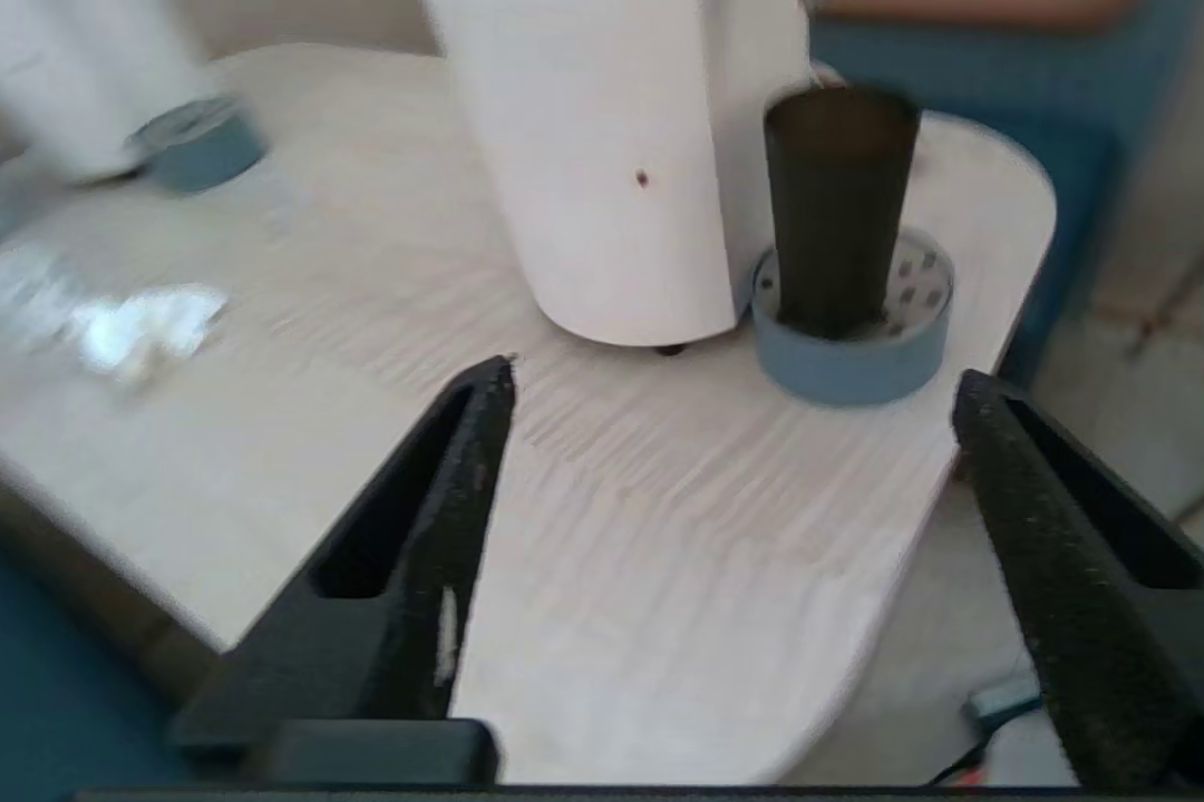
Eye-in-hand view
The real width of the cup is roughly 6.8 cm.
From where the picture was taken, the cup is about 39.0 cm away.
The span of the cup along its longest direction is 14.0 cm.
